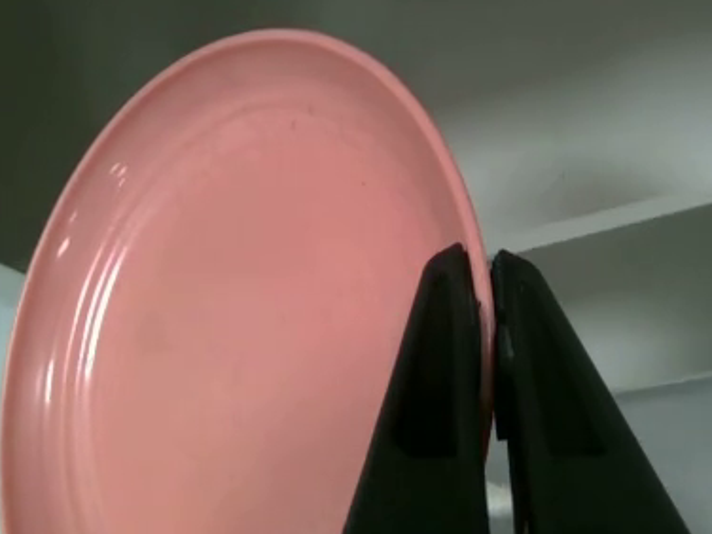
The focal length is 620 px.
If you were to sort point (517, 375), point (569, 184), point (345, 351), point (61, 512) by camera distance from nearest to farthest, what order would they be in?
point (517, 375), point (345, 351), point (61, 512), point (569, 184)

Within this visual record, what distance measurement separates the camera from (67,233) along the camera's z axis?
7.58 inches

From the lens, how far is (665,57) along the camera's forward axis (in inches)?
10.79

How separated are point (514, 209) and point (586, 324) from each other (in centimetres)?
29.0

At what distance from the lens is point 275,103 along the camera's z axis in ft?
0.533

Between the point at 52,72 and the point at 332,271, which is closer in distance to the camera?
the point at 332,271

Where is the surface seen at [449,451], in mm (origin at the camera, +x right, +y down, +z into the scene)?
(13, 25, 81)

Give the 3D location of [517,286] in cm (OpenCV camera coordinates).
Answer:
(2.7, 0.3, 10.2)

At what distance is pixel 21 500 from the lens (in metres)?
0.185

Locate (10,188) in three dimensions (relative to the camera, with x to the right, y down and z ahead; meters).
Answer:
(-0.271, -0.062, 0.530)

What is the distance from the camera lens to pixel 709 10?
271 millimetres

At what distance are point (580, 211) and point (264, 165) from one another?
6.33 inches

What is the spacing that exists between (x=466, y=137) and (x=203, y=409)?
20.1cm

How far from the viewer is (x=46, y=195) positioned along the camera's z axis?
49.8 centimetres

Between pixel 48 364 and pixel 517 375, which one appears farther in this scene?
pixel 48 364

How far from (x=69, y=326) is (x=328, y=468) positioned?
97mm

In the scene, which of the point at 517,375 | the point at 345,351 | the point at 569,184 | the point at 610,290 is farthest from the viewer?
the point at 610,290

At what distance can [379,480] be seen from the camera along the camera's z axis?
74 mm

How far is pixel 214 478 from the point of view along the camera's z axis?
0.542ft

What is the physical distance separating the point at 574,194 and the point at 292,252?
0.537 feet

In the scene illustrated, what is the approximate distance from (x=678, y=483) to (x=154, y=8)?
0.619 metres

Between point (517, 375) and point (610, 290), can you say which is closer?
point (517, 375)

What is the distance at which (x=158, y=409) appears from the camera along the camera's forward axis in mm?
180
